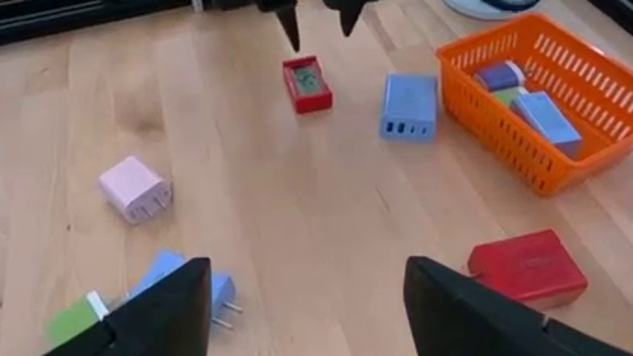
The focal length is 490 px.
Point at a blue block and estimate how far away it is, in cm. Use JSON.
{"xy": [409, 117], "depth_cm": 41.2}
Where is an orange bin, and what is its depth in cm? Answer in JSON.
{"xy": [618, 108], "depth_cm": 39.3}
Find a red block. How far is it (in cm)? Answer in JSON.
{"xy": [523, 265], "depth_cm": 31.9}
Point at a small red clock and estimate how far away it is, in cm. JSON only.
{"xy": [311, 97], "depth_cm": 45.5}
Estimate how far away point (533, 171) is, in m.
0.370
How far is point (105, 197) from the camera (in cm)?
42.0
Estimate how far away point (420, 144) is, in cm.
42.8
